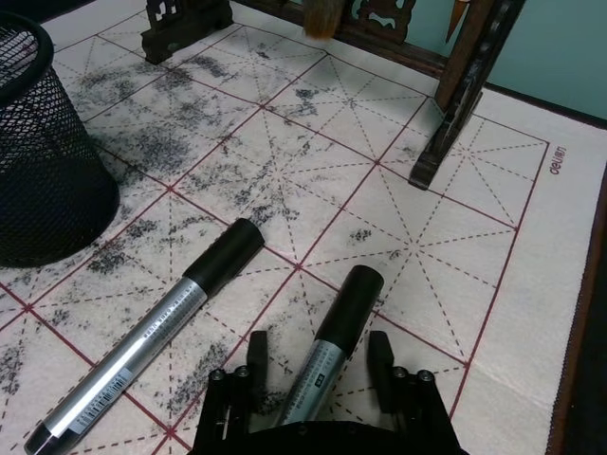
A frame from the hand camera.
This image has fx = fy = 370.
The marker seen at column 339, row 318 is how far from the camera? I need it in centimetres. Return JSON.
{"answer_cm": 17.6}
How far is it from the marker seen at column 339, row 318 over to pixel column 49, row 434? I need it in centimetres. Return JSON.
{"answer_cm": 12.8}
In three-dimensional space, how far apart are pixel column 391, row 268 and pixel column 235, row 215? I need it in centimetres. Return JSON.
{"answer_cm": 9.8}
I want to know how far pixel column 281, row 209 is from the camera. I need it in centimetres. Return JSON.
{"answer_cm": 23.2}
